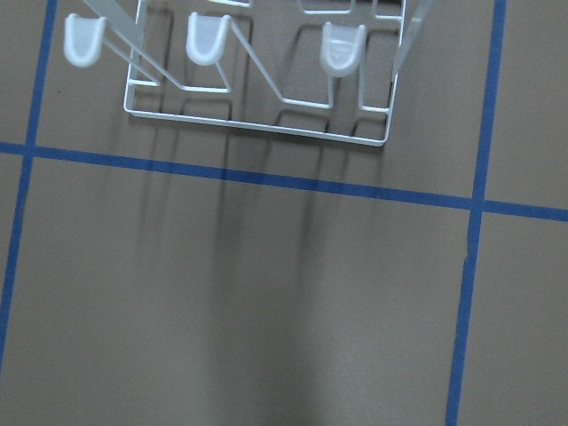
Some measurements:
From the lens, pixel 16,354 is about 0.369 m away.
The camera depth at pixel 486,142 is 0.342 m.
In camera coordinates, pixel 205,118 has a depth of 0.352 m.
The depth of pixel 387,159 is 0.348 m.
Along the camera's viewing axis, pixel 273,217 is 0.355 m out.
Pixel 432,153 appears at a camera distance of 0.345 m.
The camera is separated from pixel 16,175 by 0.376 m.
